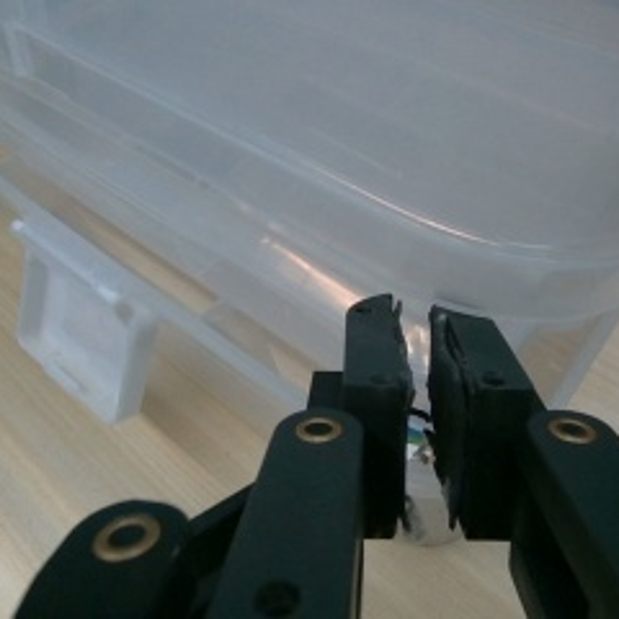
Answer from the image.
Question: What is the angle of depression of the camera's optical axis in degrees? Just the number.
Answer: 54

